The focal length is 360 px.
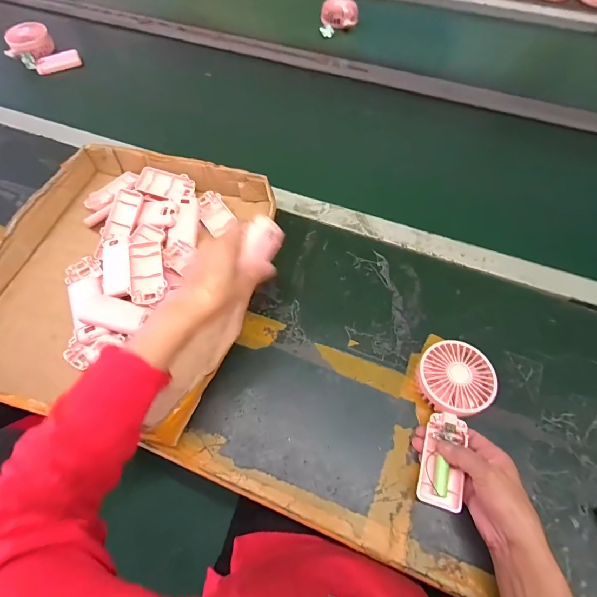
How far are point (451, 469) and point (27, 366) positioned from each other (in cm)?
55.0

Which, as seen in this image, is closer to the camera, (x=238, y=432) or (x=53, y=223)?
(x=238, y=432)

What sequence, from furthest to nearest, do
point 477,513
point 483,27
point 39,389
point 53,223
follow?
point 483,27 > point 53,223 > point 39,389 > point 477,513

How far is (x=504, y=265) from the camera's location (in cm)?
53.3

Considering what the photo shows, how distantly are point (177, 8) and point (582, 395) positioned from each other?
4.366 ft

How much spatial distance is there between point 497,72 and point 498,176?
22.10 inches

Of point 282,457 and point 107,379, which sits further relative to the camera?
point 282,457

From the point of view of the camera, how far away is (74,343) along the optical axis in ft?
1.550

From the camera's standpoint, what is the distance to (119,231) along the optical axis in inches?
21.63

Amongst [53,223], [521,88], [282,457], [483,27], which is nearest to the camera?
[282,457]

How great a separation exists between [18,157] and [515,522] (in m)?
0.916

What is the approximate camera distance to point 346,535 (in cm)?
38.5

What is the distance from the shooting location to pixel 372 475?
0.413m

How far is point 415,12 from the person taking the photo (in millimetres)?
973

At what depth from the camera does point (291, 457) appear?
0.424 meters

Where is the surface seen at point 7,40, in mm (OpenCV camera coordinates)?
(-622, -551, 766)

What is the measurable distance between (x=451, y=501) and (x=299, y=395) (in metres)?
0.201

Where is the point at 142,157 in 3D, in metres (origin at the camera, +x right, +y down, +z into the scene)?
(-0.256, -0.232, 0.589)

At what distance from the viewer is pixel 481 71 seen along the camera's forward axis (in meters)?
1.071

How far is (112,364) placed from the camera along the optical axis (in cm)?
31.7

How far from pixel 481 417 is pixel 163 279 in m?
0.451

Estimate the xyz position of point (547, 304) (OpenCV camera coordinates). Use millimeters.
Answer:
(352, 8, 506)

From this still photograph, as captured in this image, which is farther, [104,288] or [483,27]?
[483,27]
